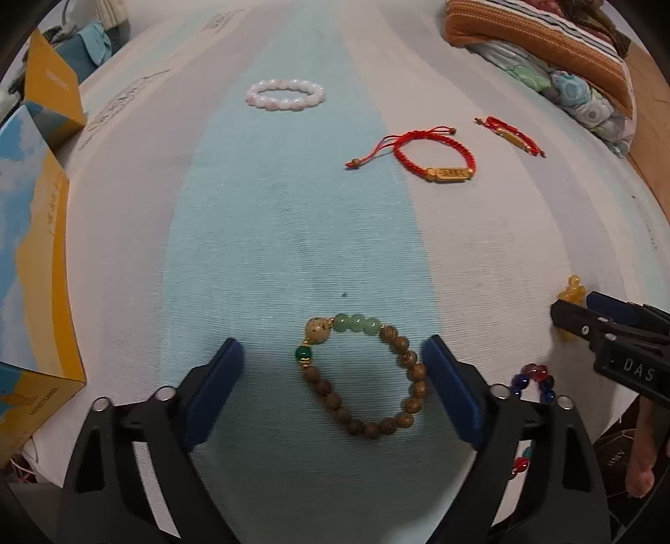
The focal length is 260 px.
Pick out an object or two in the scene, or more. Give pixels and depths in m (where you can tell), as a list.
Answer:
- white bead bracelet (285,95)
- striped cloth (292,234): 0.136 m
- wooden bead bracelet (368,377)

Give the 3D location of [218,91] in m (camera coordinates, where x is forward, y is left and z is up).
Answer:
(0.212, 0.128, 0.206)

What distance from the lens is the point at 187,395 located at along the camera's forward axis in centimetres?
6.7

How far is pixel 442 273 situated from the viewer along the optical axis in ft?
0.44

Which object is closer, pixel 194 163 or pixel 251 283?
pixel 251 283

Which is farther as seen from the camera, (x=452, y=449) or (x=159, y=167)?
(x=159, y=167)

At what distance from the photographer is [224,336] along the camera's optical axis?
0.369 ft

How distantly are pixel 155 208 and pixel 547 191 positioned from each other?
1.109ft

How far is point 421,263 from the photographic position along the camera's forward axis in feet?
0.44

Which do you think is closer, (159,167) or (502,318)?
(502,318)

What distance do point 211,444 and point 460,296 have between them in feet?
0.49

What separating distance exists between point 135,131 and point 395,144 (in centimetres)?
26.3

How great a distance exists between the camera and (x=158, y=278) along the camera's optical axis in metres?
0.12

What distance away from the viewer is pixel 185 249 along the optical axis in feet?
0.42

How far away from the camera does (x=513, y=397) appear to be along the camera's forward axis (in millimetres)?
63

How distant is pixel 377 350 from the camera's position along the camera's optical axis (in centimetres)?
11.6

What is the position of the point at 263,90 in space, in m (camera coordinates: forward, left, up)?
(0.207, 0.072, 0.190)

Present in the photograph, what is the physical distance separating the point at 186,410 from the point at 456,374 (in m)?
0.09
